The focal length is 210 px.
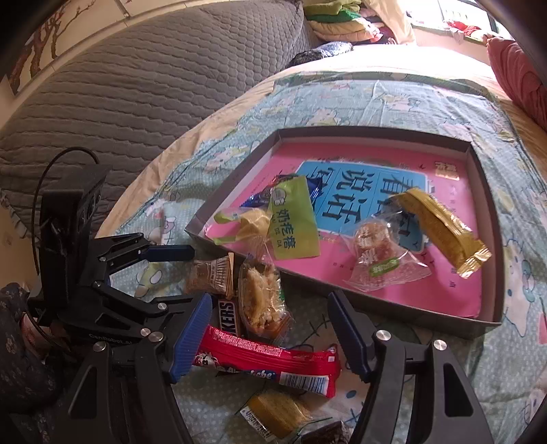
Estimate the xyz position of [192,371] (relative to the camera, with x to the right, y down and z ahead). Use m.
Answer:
(-0.070, 0.117, 0.150)

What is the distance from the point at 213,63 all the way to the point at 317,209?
0.823 metres

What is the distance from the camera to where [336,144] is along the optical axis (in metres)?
0.273

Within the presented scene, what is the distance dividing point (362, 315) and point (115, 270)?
0.207 m

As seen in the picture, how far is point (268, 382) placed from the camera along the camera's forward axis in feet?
0.394

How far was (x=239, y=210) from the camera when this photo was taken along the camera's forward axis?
19.7 cm

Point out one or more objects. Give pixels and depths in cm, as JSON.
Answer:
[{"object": "crumbly brown cake", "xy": [262, 300], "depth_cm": 13.2}, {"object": "mustard yellow bar", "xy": [441, 232], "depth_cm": 11.4}, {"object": "small yellow pack", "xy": [277, 412], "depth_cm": 9.8}, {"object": "pink book", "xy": [427, 290], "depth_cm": 12.1}, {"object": "long red wrapper bar", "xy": [270, 362], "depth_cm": 11.2}]

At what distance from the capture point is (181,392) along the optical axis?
13.7 centimetres

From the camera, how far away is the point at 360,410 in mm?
95

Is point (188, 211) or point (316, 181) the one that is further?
point (188, 211)

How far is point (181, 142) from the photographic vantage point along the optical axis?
20.42 inches

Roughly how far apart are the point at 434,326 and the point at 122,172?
2.341 feet

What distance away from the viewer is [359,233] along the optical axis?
14.3 centimetres

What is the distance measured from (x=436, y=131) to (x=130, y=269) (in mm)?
528

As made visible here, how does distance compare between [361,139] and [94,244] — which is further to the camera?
[361,139]

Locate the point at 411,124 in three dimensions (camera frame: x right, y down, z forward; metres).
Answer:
(0.231, -0.189, 0.248)

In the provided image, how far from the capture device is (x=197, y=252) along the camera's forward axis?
0.232 m

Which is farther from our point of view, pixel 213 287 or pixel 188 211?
pixel 188 211
